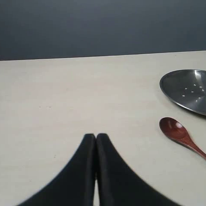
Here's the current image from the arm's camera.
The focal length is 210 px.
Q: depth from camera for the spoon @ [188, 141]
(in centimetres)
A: About 36.2 centimetres.
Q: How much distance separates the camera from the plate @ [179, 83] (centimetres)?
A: About 52.2 centimetres.
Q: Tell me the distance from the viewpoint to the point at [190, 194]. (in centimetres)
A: About 29.1 centimetres.
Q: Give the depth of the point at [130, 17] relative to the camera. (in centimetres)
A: About 84.1 centimetres.
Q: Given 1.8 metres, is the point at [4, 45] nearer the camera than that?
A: Yep.
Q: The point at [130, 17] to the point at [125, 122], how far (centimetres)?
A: About 57.7 centimetres.
